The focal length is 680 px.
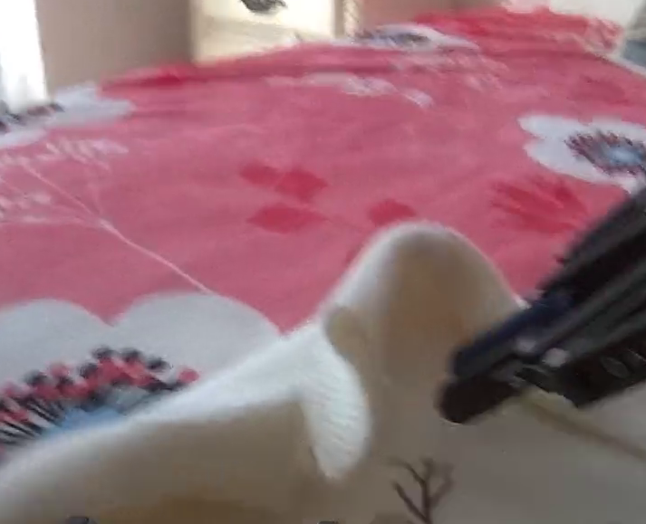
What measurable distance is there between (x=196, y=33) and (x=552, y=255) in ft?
4.705

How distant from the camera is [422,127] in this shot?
0.673m

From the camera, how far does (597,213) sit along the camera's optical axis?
531 mm

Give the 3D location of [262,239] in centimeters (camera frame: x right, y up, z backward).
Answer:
(-3.9, 1.5, -44.6)

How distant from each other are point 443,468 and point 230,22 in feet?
4.947

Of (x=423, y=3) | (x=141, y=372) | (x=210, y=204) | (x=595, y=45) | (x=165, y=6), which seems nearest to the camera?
(x=141, y=372)

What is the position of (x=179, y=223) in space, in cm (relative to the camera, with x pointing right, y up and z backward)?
(-9.7, 2.7, -46.1)

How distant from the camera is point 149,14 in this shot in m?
1.692

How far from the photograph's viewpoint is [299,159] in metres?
0.575

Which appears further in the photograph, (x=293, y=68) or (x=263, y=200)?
(x=293, y=68)

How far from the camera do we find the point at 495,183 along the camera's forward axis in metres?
0.563

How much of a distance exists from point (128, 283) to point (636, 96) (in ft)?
2.625

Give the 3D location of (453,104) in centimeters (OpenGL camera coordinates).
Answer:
(15.0, 18.0, -75.0)

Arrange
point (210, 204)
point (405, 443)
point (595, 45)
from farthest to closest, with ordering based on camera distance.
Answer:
point (595, 45) > point (210, 204) > point (405, 443)

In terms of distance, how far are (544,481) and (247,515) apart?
11.9 centimetres

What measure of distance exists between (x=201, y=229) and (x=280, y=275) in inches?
3.19

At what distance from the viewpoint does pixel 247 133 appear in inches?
24.53

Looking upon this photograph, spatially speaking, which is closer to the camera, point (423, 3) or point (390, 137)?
point (390, 137)

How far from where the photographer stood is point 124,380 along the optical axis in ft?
1.028

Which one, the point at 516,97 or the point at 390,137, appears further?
the point at 516,97

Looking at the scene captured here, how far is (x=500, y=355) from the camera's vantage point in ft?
0.802

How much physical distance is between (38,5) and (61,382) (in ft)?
4.922

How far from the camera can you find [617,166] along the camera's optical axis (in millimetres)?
641
